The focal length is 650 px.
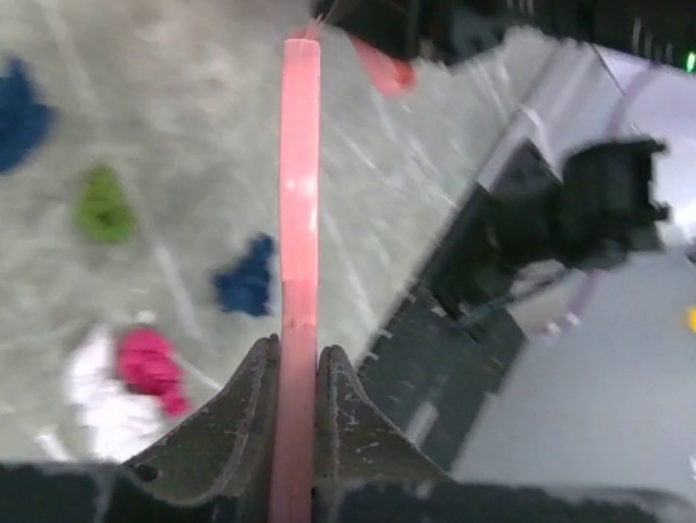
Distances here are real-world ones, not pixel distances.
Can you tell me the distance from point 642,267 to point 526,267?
24.4cm

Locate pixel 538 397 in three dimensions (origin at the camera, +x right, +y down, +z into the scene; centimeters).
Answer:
(16.6, 12.0, 56.7)

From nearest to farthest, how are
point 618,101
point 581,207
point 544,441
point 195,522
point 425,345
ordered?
point 195,522, point 581,207, point 425,345, point 544,441, point 618,101

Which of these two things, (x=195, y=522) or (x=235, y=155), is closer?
(x=195, y=522)

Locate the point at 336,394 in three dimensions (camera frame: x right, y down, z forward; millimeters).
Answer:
(-2, 22, 108)

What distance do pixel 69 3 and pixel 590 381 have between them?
1.749 ft

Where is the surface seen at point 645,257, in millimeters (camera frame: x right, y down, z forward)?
(329, -5, 720)

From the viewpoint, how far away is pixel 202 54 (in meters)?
0.419

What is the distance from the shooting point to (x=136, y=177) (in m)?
0.378

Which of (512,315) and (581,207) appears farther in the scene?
(512,315)

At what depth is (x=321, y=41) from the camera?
0.482 m

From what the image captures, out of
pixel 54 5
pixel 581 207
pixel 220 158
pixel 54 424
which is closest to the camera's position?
pixel 54 424

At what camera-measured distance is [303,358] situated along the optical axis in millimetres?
123

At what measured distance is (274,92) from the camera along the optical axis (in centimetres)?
45.1

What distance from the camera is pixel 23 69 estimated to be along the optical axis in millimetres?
330

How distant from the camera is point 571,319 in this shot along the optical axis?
607 mm

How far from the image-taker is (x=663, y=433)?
688 mm

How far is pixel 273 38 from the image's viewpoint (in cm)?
45.7

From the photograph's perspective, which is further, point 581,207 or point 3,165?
point 581,207

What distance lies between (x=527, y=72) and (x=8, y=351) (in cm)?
52.7

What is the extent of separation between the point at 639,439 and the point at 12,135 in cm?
62.3

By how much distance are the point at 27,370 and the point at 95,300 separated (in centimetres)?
5.1

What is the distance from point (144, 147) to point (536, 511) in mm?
384
